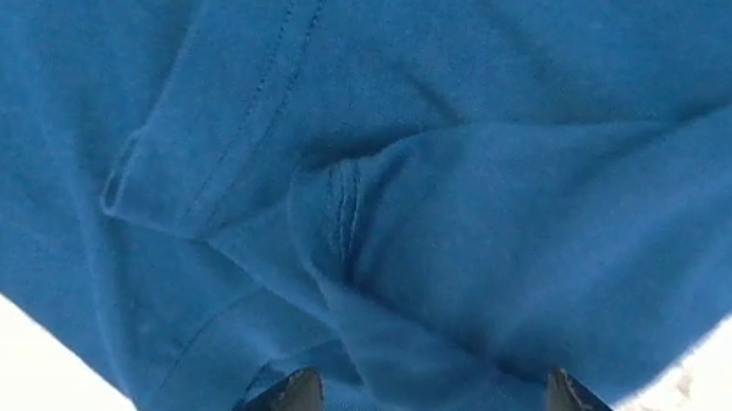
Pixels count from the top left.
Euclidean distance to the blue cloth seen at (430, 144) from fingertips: 6.1 cm
